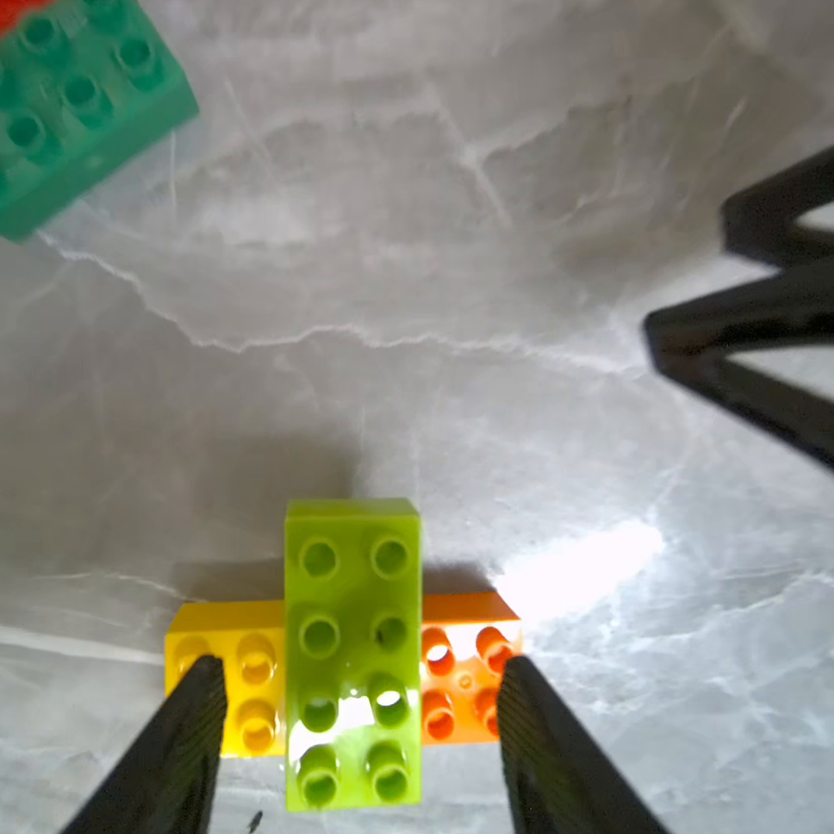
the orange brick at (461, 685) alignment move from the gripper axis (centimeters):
right: 2.7, down: 4.3
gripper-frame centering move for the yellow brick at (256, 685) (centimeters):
left: 2.7, down: 3.5
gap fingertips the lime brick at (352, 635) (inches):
0.9
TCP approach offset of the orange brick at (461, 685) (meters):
0.031
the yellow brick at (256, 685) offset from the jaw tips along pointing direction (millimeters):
26
